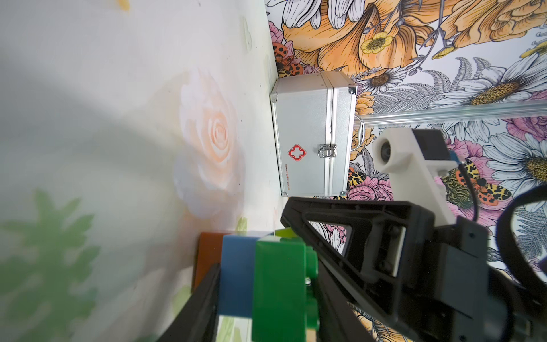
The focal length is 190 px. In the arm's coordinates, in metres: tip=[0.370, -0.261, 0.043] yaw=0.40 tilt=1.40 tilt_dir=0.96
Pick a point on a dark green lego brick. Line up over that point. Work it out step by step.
Dark green lego brick: pixel (297, 265)
Spot straight below the gripper: (192, 267)
Offset right in the picture ≈ -0.022 m, after correcting for the viewing angle (in raw pixels, the point is right of the landing spot)
Offset up in the picture ≈ 0.014 m
Picture right, in the arm's axes = (cos(yaw), sin(yaw)) = (cos(0.40), sin(0.40)) = (0.921, 0.389)
Picture up, in the arm's axes = (-sin(yaw), cos(yaw)) = (-0.389, 0.921)
Move = offset right * picture right + offset up * picture up = -0.022 * (0.921, 0.389) + 0.014 * (-0.389, 0.921) = (-0.026, 0.004) m
Target = tip + move = (0.370, -0.261) + (-0.026, 0.004) = (0.344, -0.257) m
Distance to move = sqrt((-0.026)^2 + 0.004^2) = 0.026 m
Lined up to begin with (within 0.02 m)? 0.026 >= 0.02, so no
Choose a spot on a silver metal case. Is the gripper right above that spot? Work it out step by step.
Silver metal case: pixel (312, 100)
Spot straight below the gripper: (192, 267)
Offset right in the picture ≈ 0.272 m
Offset up in the picture ≈ 0.190 m
Picture right, in the arm's axes = (cos(yaw), sin(yaw)) = (cos(0.40), sin(0.40)) = (0.921, 0.389)
Picture up, in the arm's axes = (-sin(yaw), cos(yaw)) = (-0.389, 0.921)
Move = offset right * picture right + offset up * picture up = 0.272 * (0.921, 0.389) + 0.190 * (-0.389, 0.921) = (0.177, 0.281) m
Target = tip + move = (0.370, -0.261) + (0.177, 0.281) = (0.547, 0.020) m
Distance to move = sqrt(0.177^2 + 0.281^2) = 0.332 m
Lined up (within 0.02 m)? 0.332 >= 0.02, so no
